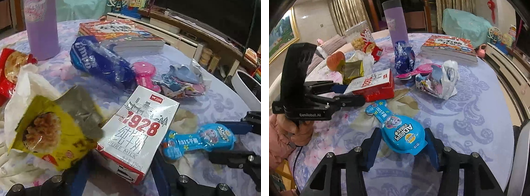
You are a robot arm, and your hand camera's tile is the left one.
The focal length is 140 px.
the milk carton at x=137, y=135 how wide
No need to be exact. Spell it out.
forty-four millimetres

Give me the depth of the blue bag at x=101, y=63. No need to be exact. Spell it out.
one hundred seventy-two millimetres

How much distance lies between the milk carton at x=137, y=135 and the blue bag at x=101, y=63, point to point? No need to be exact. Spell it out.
one hundred eleven millimetres

